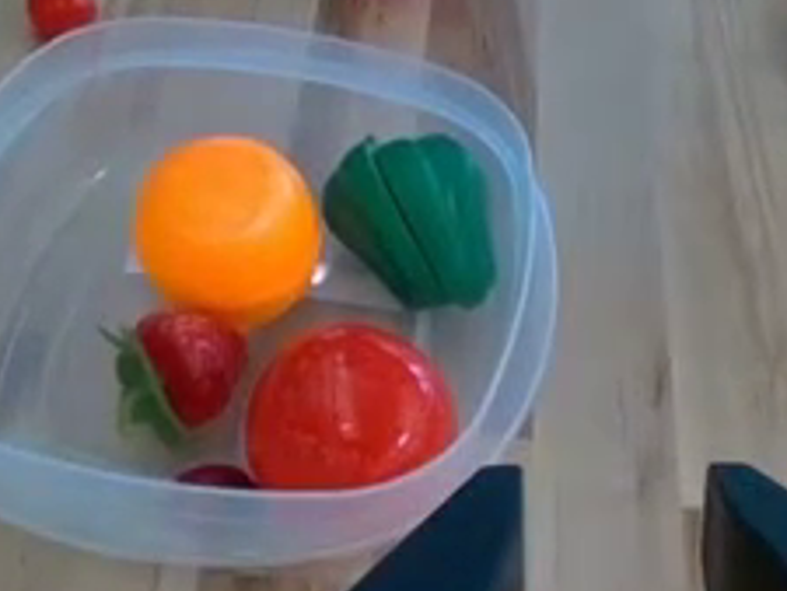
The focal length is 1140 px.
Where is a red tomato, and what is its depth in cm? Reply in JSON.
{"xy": [348, 424], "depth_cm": 28.4}
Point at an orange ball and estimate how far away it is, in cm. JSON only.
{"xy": [225, 208], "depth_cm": 30.8}
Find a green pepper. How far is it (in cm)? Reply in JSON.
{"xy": [403, 194], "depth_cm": 33.2}
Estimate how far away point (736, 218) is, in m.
0.40
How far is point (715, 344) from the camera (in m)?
0.37
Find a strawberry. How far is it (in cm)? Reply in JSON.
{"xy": [176, 365], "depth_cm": 30.3}
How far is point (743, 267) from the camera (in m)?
0.39
